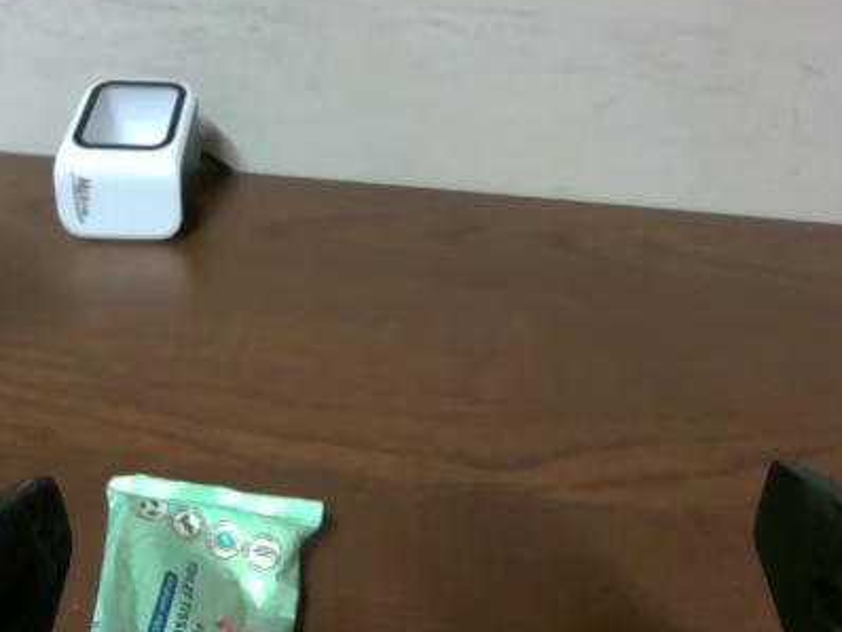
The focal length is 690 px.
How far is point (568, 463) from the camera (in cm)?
32.8
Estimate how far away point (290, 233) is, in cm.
51.2
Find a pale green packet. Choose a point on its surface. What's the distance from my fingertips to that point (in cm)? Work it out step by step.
Where the fingertips would meet: pixel (398, 534), depth: about 9.5 cm
Pale green packet: pixel (197, 599), depth: about 22.2 cm
Forward = object depth - fingertip depth = 22.2 - 9.5 = 12.7 cm
Right of the fingertips: about -6.5 cm
Down from the fingertips: about 6.8 cm
Total distance = sqrt(forward^2 + right^2 + down^2) = sqrt(12.7^2 + (-6.5)^2 + 6.8^2) = 15.8 cm
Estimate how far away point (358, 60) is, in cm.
54.5
